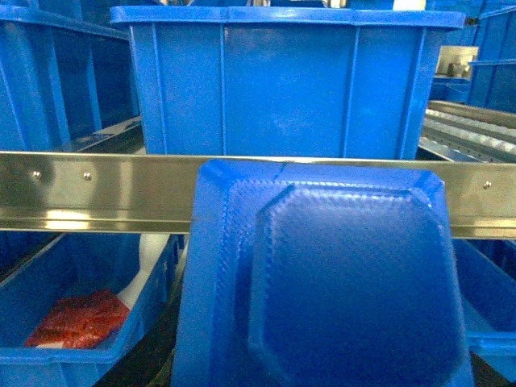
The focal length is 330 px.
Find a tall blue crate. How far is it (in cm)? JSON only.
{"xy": [274, 89], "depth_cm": 34.3}
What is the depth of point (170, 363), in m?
0.068
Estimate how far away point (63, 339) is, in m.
0.773
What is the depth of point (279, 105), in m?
0.349
